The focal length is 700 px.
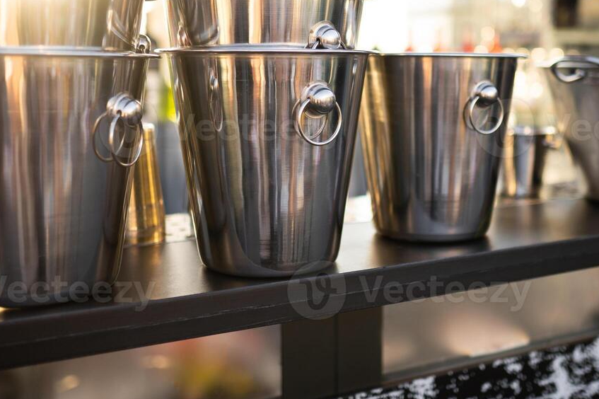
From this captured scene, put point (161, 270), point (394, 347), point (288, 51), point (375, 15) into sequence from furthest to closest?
point (375, 15) → point (394, 347) → point (161, 270) → point (288, 51)

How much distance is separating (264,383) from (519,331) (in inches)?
18.2

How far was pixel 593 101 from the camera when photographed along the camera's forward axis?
1076 mm

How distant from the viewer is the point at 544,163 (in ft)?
4.20

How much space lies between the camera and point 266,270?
738 mm

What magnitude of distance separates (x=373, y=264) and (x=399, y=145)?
160 mm

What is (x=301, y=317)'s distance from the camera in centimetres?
74

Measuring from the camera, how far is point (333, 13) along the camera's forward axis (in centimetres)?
71

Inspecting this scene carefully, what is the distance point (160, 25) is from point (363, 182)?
1391 millimetres

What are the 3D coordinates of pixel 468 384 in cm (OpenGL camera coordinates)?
(26, -28, -107)

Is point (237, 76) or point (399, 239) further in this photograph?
point (399, 239)

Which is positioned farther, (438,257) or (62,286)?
(438,257)

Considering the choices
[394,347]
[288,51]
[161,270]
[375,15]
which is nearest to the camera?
[288,51]

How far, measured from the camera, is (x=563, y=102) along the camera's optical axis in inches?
44.6

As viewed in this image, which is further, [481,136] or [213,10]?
[481,136]

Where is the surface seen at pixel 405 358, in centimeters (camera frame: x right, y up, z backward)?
(16, -23, -105)

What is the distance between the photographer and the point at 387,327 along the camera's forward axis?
102cm

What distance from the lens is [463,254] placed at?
2.73 ft

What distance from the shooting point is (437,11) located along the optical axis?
4.76 meters

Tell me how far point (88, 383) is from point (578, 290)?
2.66ft

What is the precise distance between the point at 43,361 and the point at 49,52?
0.26m

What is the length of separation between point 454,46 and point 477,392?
3.77m

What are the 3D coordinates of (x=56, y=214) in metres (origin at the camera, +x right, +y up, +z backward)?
(-0.21, -0.01, -0.63)
